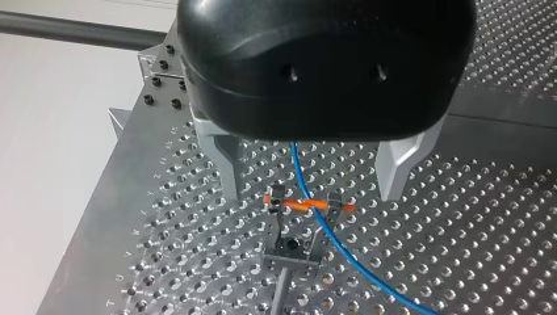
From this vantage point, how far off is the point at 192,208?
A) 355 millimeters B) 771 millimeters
A)
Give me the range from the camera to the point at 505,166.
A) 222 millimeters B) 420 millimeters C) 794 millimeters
B)
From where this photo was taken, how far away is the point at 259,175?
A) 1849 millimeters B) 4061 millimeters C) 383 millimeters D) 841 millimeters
C)
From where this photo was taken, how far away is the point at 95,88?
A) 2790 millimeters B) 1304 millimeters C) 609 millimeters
C)
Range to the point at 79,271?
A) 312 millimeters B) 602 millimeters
A)
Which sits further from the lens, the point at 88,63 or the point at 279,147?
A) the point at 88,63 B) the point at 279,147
A)
